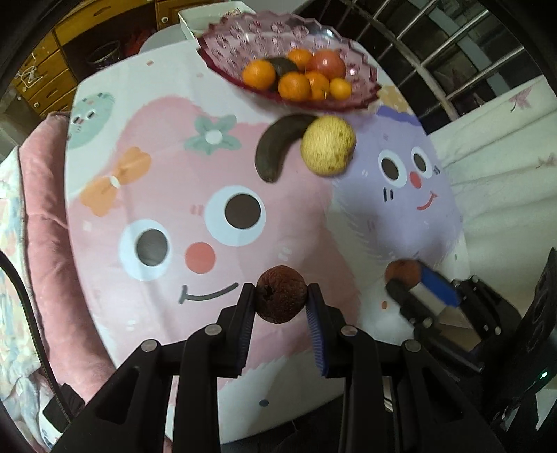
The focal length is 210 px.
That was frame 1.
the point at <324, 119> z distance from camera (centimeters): 21.3
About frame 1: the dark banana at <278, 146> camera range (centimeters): 23.2
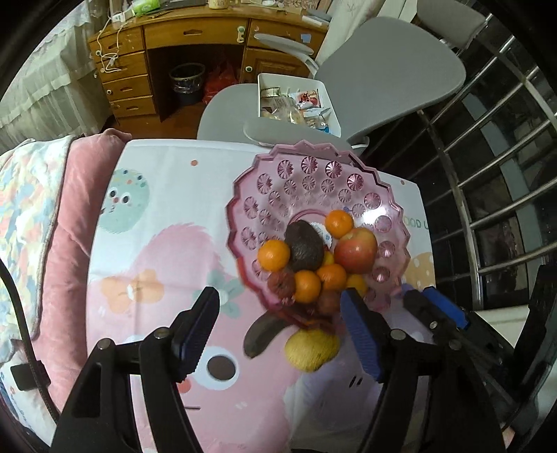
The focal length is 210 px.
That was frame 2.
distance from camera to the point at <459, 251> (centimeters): 40.8
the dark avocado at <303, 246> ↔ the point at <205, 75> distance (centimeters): 134.5
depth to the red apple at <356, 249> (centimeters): 27.0
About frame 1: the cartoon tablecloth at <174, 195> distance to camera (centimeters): 22.0
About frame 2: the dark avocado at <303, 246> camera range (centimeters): 26.8
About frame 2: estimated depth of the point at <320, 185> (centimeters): 34.4
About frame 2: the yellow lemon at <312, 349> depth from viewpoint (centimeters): 22.6
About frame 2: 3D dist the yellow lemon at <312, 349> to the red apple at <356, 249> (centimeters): 13.8
